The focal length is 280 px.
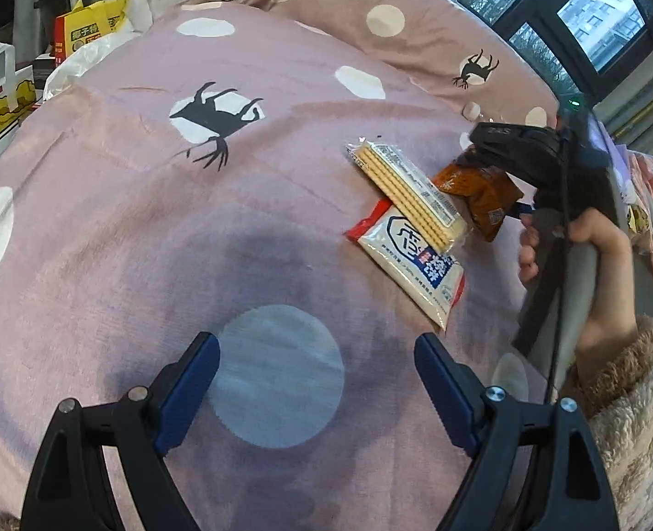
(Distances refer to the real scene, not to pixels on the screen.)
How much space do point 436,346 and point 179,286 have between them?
0.373ft

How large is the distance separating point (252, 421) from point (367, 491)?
73mm

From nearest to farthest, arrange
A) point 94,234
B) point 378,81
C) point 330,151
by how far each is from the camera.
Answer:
point 94,234 < point 330,151 < point 378,81

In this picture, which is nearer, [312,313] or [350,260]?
[312,313]

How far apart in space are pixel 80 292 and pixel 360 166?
0.196 metres

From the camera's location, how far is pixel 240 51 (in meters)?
0.214

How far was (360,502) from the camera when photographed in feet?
0.350

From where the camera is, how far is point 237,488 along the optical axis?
0.090m

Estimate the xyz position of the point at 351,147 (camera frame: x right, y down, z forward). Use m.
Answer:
(0.021, -0.095, 0.213)

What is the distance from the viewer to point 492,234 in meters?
0.242

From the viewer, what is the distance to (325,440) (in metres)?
0.117

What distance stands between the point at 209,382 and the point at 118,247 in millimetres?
76

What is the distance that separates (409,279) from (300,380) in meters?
0.087

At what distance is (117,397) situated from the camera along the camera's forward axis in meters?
0.084

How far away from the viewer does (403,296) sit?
0.175 metres

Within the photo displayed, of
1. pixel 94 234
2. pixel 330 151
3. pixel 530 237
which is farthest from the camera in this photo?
pixel 330 151

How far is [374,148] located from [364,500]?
0.747 feet

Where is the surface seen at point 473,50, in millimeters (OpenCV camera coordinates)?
(284, -405, 363)

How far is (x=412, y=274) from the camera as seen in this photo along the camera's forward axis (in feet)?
0.551

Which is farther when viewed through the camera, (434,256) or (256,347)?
(434,256)

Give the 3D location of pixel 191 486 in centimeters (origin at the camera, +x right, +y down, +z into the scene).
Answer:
(-5.7, 9.4, 8.1)

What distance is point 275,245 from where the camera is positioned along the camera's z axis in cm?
14.9

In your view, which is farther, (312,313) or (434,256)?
(434,256)
